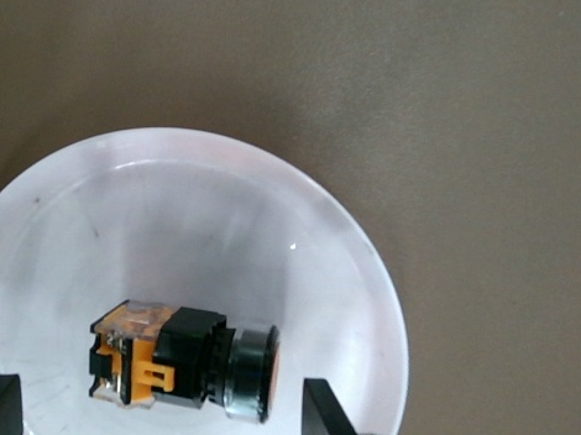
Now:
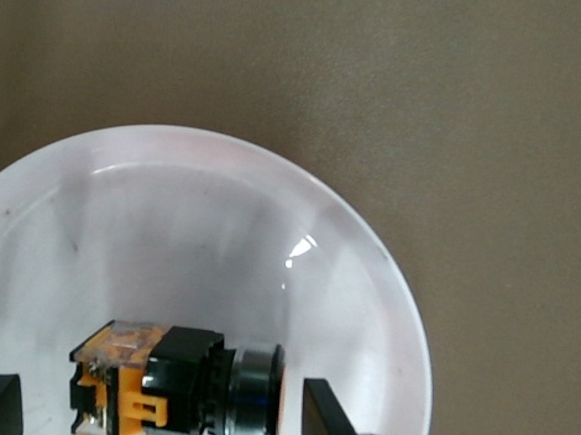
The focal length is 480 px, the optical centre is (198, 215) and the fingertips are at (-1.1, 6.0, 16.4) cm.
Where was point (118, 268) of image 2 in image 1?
[134, 253]
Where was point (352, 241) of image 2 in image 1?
[344, 238]
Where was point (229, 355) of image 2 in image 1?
[229, 333]
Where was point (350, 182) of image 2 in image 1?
[344, 184]
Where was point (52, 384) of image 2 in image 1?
[71, 354]
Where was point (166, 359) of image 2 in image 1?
[174, 334]
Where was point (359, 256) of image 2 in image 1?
[349, 251]
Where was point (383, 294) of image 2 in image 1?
[370, 286]
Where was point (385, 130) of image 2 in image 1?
[377, 139]
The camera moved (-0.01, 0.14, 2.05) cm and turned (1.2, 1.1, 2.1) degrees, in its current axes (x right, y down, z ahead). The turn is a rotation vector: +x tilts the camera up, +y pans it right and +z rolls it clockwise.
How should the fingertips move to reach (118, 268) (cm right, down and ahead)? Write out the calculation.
In image 1: (134, 253)
Lens distortion: small
Without the rotation = (134, 253) rotated by (-1.2, -1.1, -2.1) degrees = (126, 266)
Parallax in x = 126 - 118 = 8 px, too small to triangulate
Estimated depth: about 17.6 cm
Right of the camera = (x - centre x) * depth / focal length = (118 - 198) * 17.6 / 480 = -2.9 cm
Down from the camera = (y - centre y) * depth / focal length = (268 - 215) * 17.6 / 480 = 1.9 cm
Offset = (right, down, depth) - fingertips = (-2.9, 1.9, 17.6) - (-1.1, 6.0, 16.4) = (-1.8, -4.1, 1.2) cm
Would the fingertips close on that exact spot? no
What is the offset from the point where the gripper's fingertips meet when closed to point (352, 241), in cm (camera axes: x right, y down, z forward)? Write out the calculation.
In image 1: (344, 238)
Lens distortion: small
Without the rotation = (344, 238) rotated by (-1.2, -1.1, -2.1) degrees = (335, 243)
Parallax in x = 335 - 352 = -17 px
Pixels from centre = 335 - 198 = 137 px
Depth = (focal length * move right - pixels from centre * move ahead) / parallax = (480 * (-0.01) - 137 * 2.05) / (-17) = (-4.8 - 280.85) / (-17) = -285.65 / (-17) = 16.8 cm
Right of the camera = (x - centre x) * depth / focal length = (352 - 198) * 16.8 / 480 = 5.4 cm
Down from the camera = (y - centre y) * depth / focal length = (241 - 215) * 16.8 / 480 = 0.9 cm
Offset = (right, down, depth) - fingertips = (5.4, 0.9, 16.8) - (-1.1, 6.0, 16.4) = (6.5, -5.1, 0.4) cm
Would the fingertips close on that exact spot? no
